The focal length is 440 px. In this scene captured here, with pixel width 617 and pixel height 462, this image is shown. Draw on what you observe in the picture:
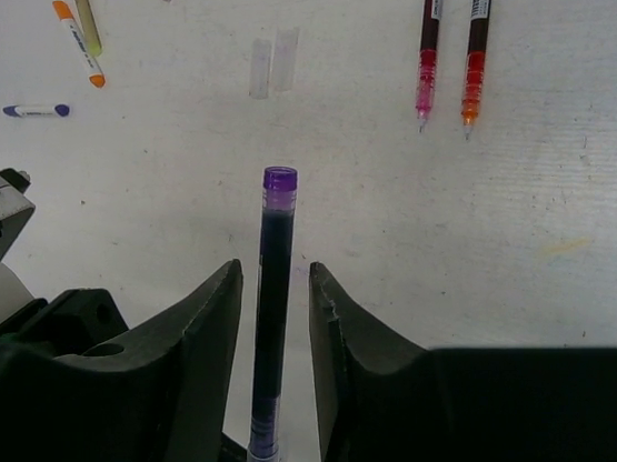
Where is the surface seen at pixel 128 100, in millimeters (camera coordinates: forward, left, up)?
(399, 169, 123)

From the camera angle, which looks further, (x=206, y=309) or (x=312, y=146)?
(x=312, y=146)

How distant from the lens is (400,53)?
0.882 ft

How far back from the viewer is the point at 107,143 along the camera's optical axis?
1.363ft

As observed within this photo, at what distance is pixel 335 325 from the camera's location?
0.09m

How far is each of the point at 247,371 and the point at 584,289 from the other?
9.00 inches

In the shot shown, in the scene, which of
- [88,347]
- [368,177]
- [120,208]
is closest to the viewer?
[88,347]

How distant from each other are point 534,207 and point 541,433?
0.23 m

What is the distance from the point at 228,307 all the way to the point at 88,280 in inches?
14.50

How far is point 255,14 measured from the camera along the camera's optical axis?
0.33m

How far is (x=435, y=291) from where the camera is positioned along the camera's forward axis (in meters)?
0.26

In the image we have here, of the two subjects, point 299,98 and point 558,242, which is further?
point 299,98

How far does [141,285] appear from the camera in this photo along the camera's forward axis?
39.2cm

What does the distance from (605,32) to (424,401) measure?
25.2 cm

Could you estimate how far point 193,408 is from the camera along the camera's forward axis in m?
0.08

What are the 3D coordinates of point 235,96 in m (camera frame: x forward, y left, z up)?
(0.335, 0.057, 0.105)

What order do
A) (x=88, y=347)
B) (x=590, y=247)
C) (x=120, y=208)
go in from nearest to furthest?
(x=88, y=347)
(x=590, y=247)
(x=120, y=208)

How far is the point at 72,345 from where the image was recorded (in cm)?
15.9

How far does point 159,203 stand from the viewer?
379mm

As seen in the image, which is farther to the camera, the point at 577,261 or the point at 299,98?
the point at 299,98

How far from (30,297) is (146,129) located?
0.830ft

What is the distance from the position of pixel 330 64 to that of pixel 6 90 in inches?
17.76

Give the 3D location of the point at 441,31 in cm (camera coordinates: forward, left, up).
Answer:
(25.6, -7.9, 11.8)
